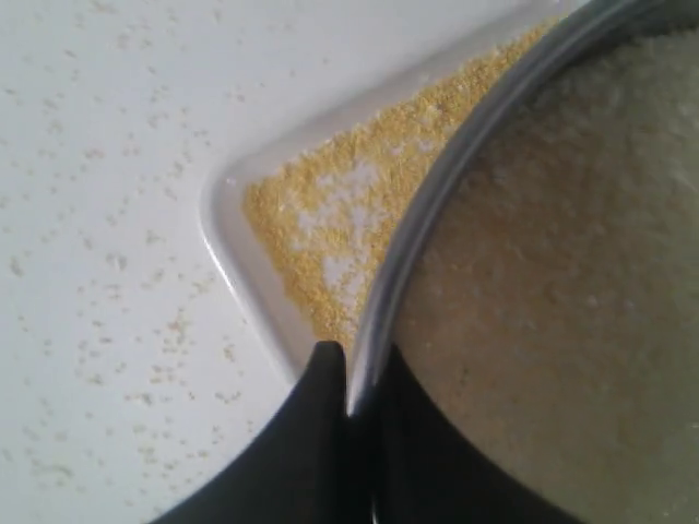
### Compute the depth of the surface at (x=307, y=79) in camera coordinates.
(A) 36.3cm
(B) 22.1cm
B

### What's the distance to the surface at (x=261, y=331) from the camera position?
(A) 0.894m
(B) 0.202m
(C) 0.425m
B

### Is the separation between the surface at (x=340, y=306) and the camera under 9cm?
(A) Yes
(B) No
B

